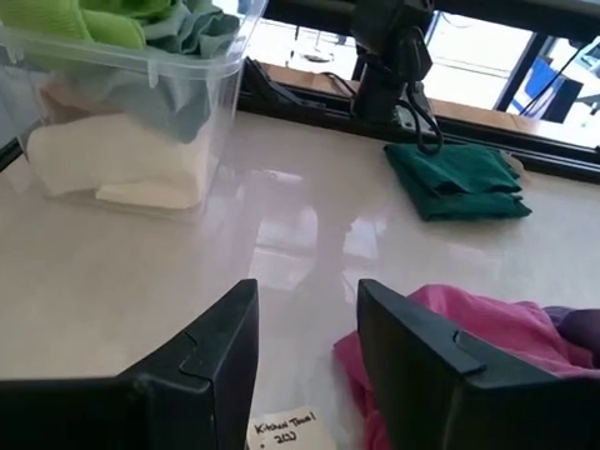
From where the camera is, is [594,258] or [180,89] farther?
[594,258]

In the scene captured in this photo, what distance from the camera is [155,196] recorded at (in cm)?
33.4

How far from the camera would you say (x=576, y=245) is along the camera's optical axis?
17.06 inches

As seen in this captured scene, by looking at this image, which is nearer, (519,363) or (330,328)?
(519,363)

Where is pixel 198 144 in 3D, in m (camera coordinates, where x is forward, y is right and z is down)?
(0.305, -0.078, -0.062)

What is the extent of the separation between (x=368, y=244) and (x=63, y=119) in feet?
0.880

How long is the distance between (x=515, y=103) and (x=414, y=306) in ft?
9.094

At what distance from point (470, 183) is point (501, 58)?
2.795m

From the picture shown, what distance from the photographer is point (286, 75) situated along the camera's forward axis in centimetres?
60.6

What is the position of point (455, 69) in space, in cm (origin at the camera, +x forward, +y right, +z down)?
(303.9, 113.5, -114.3)

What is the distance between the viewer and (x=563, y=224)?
1.503 ft

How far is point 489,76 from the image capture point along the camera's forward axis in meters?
2.893

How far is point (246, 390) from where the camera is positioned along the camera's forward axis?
0.274 feet

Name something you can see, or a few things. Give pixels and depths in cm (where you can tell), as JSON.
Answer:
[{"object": "white cloth", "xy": [121, 163], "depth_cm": 31.2}, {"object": "narrower transparent plastic bin", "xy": [136, 119]}, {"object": "small white tag", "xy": [283, 429], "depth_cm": 23.6}]

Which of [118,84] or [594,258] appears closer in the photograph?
[118,84]

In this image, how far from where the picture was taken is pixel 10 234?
0.300 meters

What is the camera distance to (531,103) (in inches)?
93.12

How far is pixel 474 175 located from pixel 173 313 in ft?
1.131
